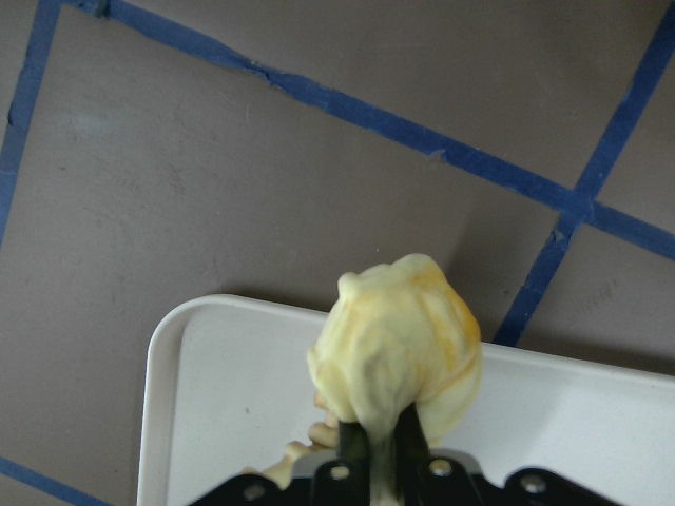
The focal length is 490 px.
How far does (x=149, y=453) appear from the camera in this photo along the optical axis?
0.793 ft

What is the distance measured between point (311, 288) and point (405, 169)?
0.067m

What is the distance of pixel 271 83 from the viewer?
0.202 metres

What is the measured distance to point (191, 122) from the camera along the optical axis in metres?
0.209

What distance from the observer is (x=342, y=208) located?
0.211 metres

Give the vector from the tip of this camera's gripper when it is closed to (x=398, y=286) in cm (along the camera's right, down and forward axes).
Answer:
(0.8, -4.7, 0.3)

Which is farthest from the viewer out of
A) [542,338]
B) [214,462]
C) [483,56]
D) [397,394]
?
[214,462]

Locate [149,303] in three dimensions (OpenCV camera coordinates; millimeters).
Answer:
(-89, 23, 230)

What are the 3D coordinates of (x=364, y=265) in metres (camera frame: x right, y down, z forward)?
(0.011, 0.005, 0.216)

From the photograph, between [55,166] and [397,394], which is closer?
[397,394]

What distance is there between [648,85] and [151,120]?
0.662 feet

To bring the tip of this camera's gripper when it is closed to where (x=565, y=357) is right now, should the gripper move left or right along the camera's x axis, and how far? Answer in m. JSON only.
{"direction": "right", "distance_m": 0.086}

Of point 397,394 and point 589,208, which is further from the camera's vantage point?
point 589,208

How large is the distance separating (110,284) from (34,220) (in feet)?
0.148

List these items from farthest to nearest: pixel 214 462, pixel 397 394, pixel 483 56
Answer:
1. pixel 214 462
2. pixel 483 56
3. pixel 397 394

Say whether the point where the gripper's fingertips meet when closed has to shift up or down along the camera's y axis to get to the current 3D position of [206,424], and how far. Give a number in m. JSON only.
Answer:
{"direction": "down", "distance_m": 0.026}

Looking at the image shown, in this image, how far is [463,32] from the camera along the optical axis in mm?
191

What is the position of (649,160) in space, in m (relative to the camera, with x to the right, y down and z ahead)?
(0.124, -0.037, 0.195)

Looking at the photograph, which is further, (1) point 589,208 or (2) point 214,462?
(2) point 214,462

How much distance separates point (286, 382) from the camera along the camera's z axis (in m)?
0.230

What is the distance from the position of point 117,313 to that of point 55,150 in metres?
0.079

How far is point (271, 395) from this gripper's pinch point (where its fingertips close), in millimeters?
85

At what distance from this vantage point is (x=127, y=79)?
0.208m

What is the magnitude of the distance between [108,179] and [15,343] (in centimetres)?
9.9

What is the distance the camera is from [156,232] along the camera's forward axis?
0.728ft

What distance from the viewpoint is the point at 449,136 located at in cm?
20.0

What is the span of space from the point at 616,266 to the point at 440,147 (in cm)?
9.0
